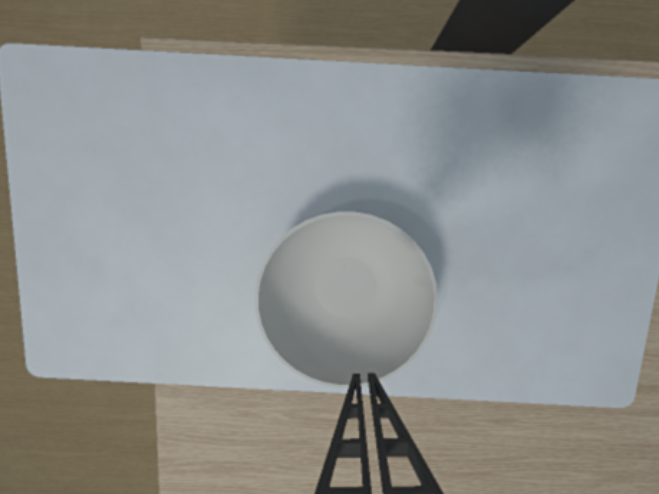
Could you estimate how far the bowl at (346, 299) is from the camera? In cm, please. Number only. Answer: 29.4
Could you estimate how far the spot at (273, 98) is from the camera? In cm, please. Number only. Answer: 27.1
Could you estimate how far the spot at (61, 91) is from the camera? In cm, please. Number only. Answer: 28.0
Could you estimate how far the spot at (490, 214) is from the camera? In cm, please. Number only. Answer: 27.8
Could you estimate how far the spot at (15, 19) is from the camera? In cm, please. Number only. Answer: 117.1
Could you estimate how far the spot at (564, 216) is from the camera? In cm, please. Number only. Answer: 27.4
